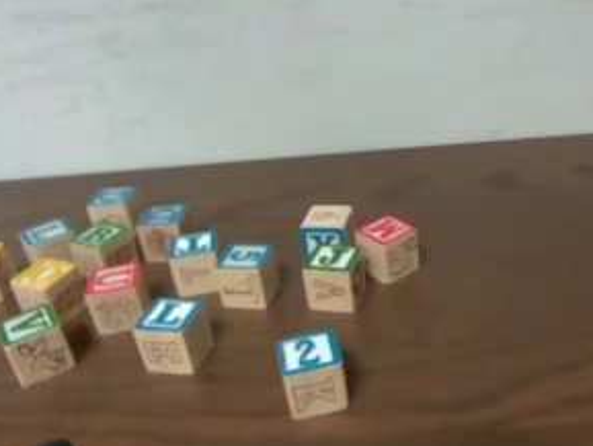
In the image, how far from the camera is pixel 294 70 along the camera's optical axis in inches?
23.39

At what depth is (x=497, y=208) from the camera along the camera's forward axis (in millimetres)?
491

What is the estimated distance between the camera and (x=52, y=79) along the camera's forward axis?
0.625 m

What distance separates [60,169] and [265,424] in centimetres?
41.4

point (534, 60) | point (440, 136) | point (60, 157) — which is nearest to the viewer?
point (534, 60)

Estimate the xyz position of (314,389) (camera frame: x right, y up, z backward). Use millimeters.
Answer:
(10, -82, -327)

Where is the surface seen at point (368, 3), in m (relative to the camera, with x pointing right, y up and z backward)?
(0.061, 0.182, -0.557)

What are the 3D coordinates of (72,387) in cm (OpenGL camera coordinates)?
(-12.1, -9.1, -38.8)

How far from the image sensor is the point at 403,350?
0.366 metres

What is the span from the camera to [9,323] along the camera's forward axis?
1.305ft

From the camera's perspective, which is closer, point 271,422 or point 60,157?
point 271,422

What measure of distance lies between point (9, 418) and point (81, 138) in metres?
0.330

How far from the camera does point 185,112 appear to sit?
0.624m

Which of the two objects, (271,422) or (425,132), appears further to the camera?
(425,132)

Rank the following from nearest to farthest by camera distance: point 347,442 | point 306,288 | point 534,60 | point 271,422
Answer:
point 347,442, point 271,422, point 306,288, point 534,60

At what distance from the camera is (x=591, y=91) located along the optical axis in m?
0.565

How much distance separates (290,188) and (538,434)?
12.83 inches

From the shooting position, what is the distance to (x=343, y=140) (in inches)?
24.36

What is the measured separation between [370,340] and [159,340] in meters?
0.116

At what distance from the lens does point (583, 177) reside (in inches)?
20.24

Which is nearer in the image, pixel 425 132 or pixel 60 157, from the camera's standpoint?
pixel 425 132

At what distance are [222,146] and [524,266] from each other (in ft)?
1.047

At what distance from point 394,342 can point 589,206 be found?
8.15 inches
